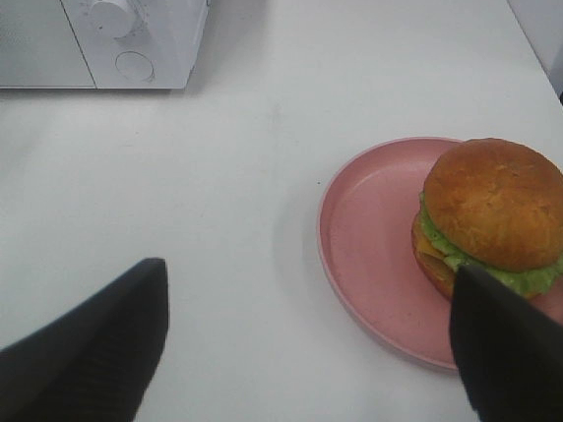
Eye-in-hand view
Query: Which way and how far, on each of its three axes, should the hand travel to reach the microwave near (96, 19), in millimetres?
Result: left by 180, up by 40, forward by 347
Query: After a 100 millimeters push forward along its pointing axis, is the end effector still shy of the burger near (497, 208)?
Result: yep
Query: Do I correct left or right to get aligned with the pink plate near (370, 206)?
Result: right
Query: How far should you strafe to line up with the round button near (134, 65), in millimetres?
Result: left by 168
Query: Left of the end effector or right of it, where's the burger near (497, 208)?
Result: right
